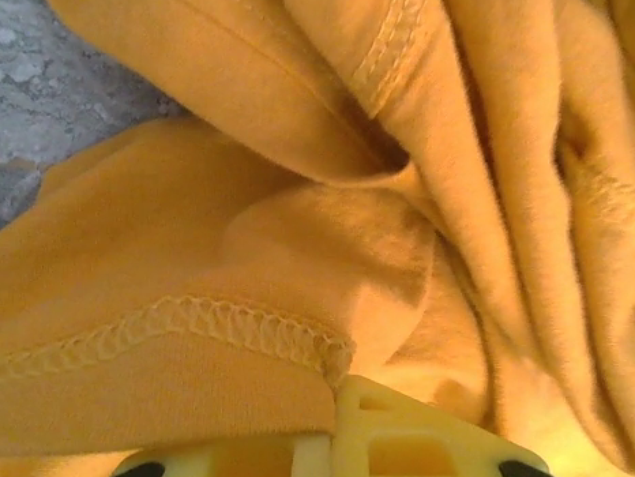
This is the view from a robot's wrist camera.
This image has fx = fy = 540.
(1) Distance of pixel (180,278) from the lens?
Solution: The depth is 86 mm.
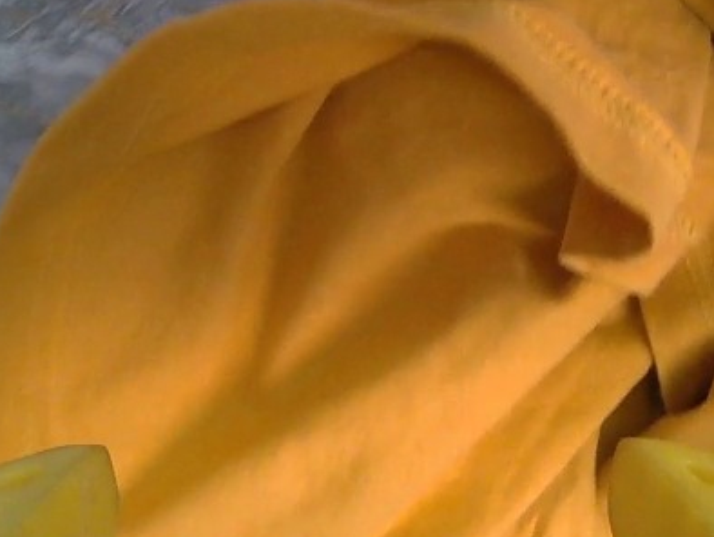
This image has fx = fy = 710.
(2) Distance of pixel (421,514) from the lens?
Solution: The depth is 177 mm.
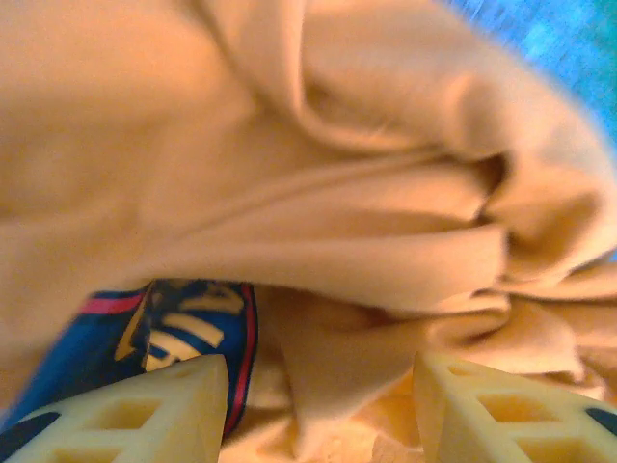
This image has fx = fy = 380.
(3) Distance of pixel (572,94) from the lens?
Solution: The depth is 305 mm.
